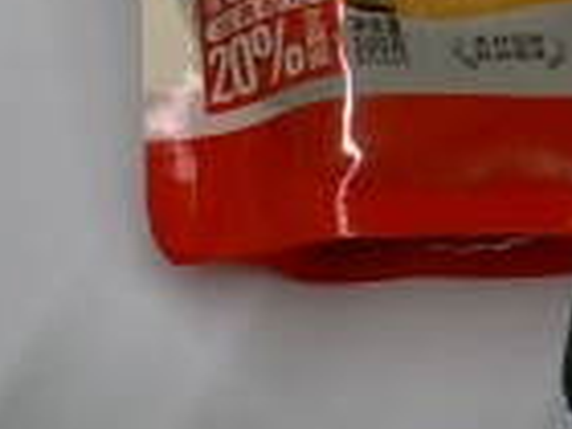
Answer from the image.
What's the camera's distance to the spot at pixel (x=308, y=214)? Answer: 13.0 cm.
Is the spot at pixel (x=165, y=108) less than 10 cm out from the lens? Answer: No.
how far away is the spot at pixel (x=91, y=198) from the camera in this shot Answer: 14.6 cm.
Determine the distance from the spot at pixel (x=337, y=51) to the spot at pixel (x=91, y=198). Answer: 4.6 cm.
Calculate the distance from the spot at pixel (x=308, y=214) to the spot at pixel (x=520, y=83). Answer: 3.8 cm.
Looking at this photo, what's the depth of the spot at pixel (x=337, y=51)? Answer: 13.8 cm.
